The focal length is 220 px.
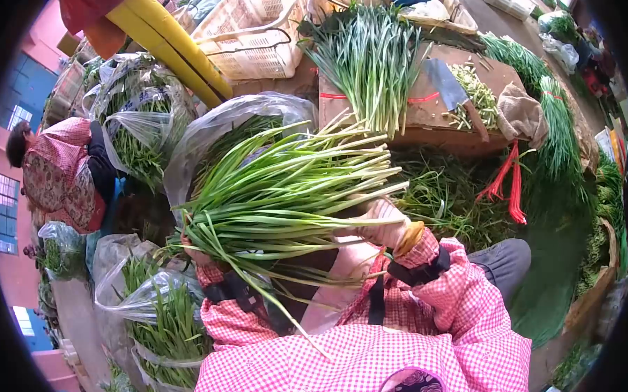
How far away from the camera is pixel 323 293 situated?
0.33m

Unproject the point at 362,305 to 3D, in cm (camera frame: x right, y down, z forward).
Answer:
(8.2, 18.6, 32.2)

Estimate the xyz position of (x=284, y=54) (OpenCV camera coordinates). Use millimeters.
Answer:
(-119, -577, 730)

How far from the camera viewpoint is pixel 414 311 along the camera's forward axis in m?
0.31

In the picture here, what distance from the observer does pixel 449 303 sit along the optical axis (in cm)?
20.6

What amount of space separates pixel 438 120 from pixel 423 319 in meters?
0.45

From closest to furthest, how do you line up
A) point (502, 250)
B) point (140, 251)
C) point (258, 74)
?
point (502, 250)
point (140, 251)
point (258, 74)

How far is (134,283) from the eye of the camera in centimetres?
28.9

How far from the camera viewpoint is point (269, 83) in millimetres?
910

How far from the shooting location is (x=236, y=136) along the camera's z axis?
27.47 inches

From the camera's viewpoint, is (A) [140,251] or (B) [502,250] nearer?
(B) [502,250]

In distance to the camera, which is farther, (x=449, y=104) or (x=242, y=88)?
(x=242, y=88)

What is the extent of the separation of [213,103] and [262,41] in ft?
1.36

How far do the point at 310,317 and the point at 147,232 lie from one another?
0.96 metres

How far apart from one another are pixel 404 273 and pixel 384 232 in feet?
0.29

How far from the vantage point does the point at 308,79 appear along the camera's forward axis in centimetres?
89.6

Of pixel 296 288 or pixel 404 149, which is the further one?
pixel 404 149

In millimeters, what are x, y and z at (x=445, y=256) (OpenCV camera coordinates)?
(177, 82, 240)

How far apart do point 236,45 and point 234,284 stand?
828 mm

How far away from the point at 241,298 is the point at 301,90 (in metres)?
0.85

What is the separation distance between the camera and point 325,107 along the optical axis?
0.51 metres

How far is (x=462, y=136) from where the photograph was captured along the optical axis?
0.50 m

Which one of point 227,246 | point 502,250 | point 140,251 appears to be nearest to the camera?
point 227,246
